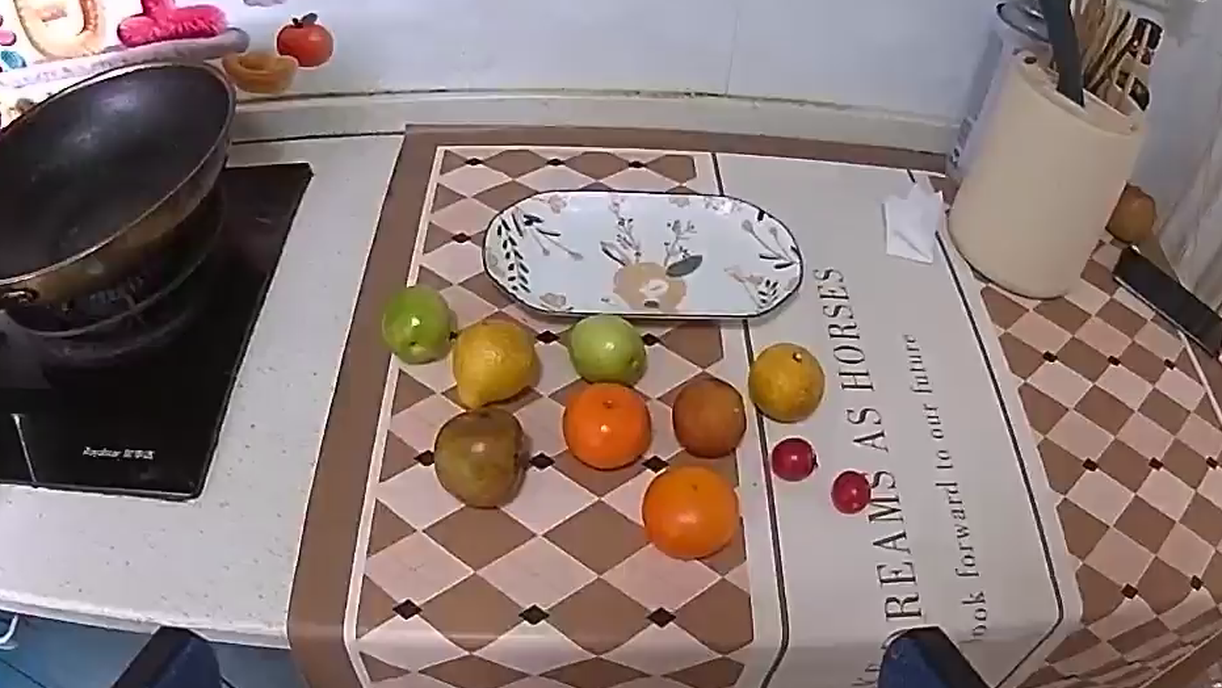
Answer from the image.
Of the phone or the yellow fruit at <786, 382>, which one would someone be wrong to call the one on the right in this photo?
the yellow fruit
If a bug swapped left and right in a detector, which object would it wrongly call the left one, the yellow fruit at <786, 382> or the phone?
the phone
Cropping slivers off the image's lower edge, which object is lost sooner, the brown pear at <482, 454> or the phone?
the brown pear
